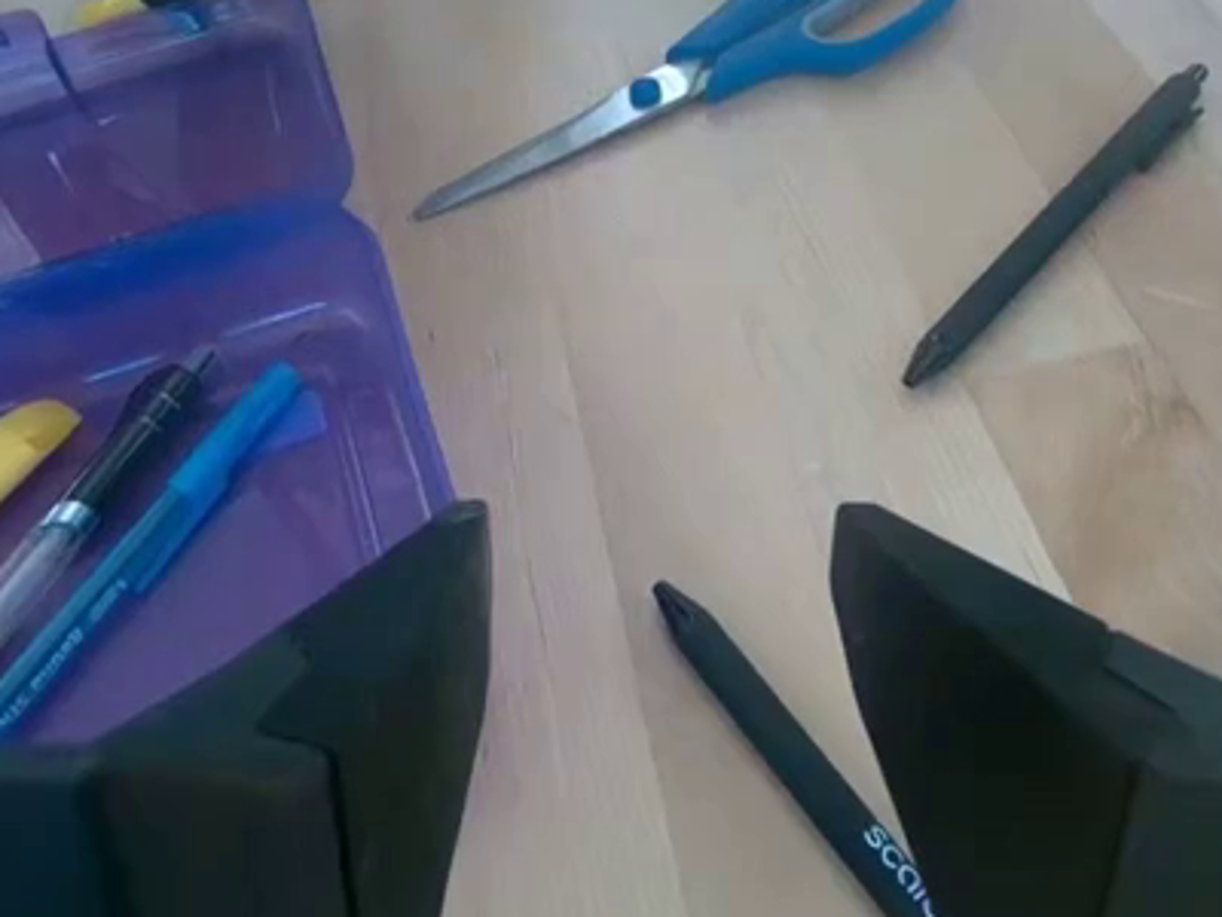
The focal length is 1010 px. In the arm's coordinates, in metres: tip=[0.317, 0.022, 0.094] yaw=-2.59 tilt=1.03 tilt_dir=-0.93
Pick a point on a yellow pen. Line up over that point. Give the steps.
Yellow pen: pixel (4, 453)
Going straight down, the gripper lands at: (710, 831)
Offset right in the image ≈ -0.162 m
Offset up in the image ≈ 0.083 m
Image right, in the arm's axes = (cos(yaw), sin(yaw)) = (cos(-2.59), sin(-2.59)) = (-0.852, -0.524)
Image up, in the arm's axes = (-sin(yaw), cos(yaw)) = (0.524, -0.852)
Move = offset right × image right + offset up × image up = -0.162 × (-0.852, -0.524) + 0.083 × (0.524, -0.852) = (0.182, 0.014) m
New position = tip + move = (0.317, 0.022) + (0.182, 0.014) = (0.499, 0.036) m
Length of the move = √(0.182² + 0.014²) = 0.183 m
Already lined up (within 0.02 m)? 0.183 ≥ 0.02, so no
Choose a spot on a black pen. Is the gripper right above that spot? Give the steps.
Black pen: pixel (1171, 114)
Going straight down, the gripper lands at: (710, 831)
Offset right in the image ≈ 0.142 m
Offset up in the image ≈ 0.183 m
Image right, in the arm's axes = (cos(yaw), sin(yaw)) = (cos(-2.59), sin(-2.59)) = (-0.852, -0.524)
Image up, in the arm's axes = (-sin(yaw), cos(yaw)) = (0.524, -0.852)
Move = offset right × image right + offset up × image up = 0.142 × (-0.852, -0.524) + 0.183 × (0.524, -0.852) = (-0.025, -0.230) m
New position = tip + move = (0.317, 0.022) + (-0.025, -0.230) = (0.292, -0.208) m
Length of the move = √((-0.025)² + (-0.230)²) = 0.231 m
Lined up (within 0.02 m)? 0.231 ≥ 0.02, so no
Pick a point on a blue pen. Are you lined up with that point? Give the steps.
Blue pen: pixel (139, 560)
Going straight down, the gripper lands at: (710, 831)
Offset right in the image ≈ -0.125 m
Offset up in the image ≈ 0.057 m
Image right, in the arm's axes = (cos(yaw), sin(yaw)) = (cos(-2.59), sin(-2.59)) = (-0.852, -0.524)
Image up, in the arm's axes = (-sin(yaw), cos(yaw)) = (0.524, -0.852)
Move = offset right × image right + offset up × image up = -0.125 × (-0.852, -0.524) + 0.057 × (0.524, -0.852) = (0.136, 0.017) m
New position = tip + move = (0.317, 0.022) + (0.136, 0.017) = (0.453, 0.039) m
Length of the move = √(0.136² + 0.017²) = 0.137 m
Lined up (within 0.02 m)? 0.137 ≥ 0.02, so no
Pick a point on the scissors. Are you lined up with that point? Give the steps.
Scissors: pixel (762, 41)
Going straight down, the gripper lands at: (710, 831)
Offset right in the image ≈ 0.032 m
Offset up in the image ≈ 0.224 m
Image right, in the arm's axes = (cos(yaw), sin(yaw)) = (cos(-2.59), sin(-2.59)) = (-0.852, -0.524)
Image up, in the arm's axes = (-sin(yaw), cos(yaw)) = (0.524, -0.852)
Move = offset right × image right + offset up × image up = 0.032 × (-0.852, -0.524) + 0.224 × (0.524, -0.852) = (0.090, -0.208) m
New position = tip + move = (0.317, 0.022) + (0.090, -0.208) = (0.407, -0.186) m
Length of the move = √(0.090² + (-0.208)²) = 0.227 m
Lined up (within 0.02 m)? 0.227 ≥ 0.02, so no
